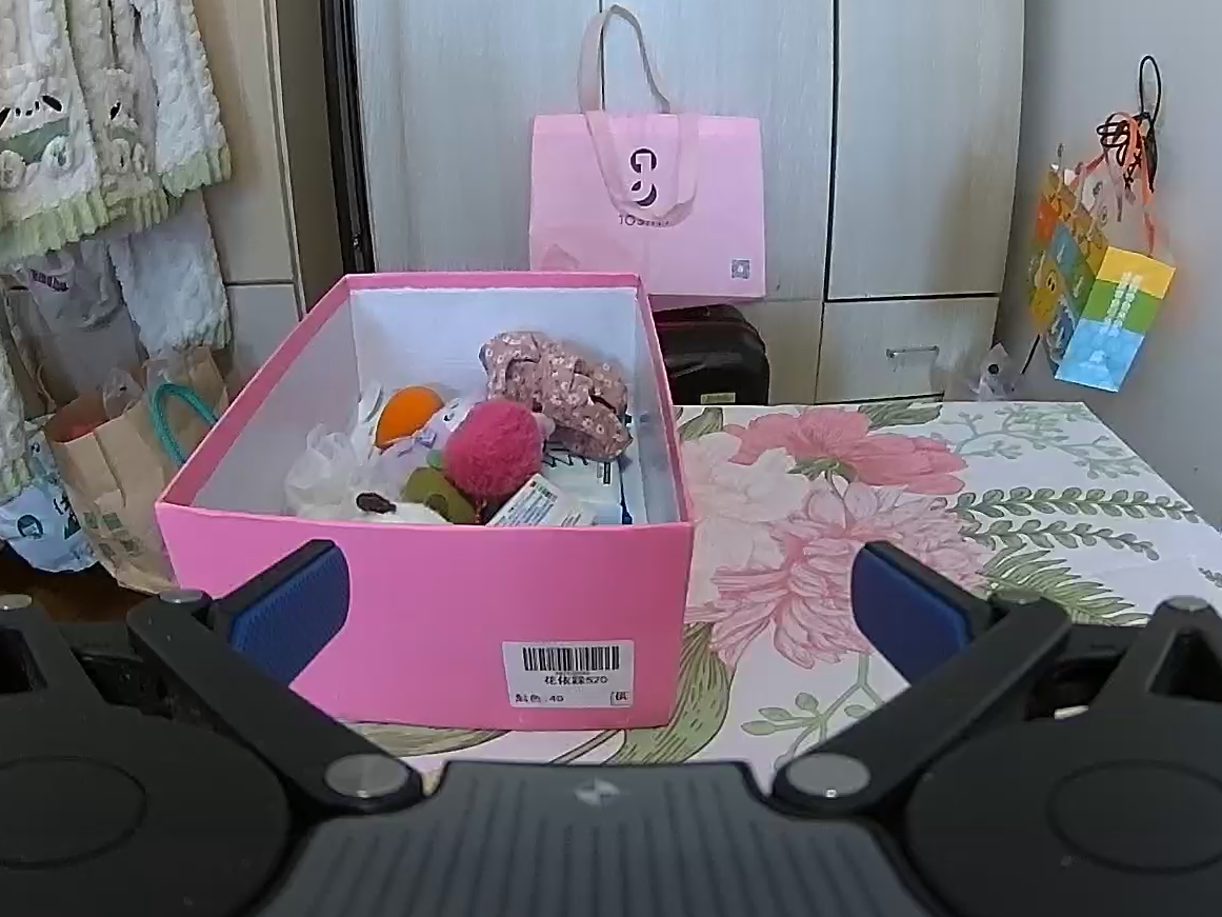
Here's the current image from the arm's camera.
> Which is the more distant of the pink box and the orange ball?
the orange ball
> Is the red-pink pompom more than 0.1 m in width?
nope
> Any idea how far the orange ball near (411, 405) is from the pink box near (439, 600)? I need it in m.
0.247 m
